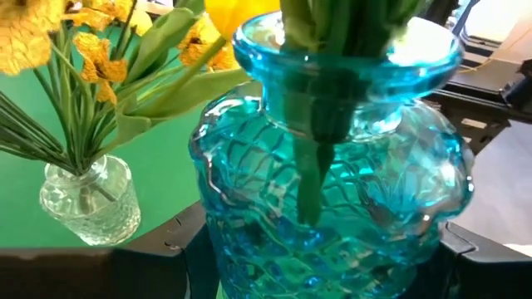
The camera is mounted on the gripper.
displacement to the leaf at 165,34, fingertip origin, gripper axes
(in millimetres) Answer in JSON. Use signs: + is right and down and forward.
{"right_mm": -68, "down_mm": -66, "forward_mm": 67}
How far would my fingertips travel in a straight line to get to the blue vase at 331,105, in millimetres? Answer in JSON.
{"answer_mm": 63}
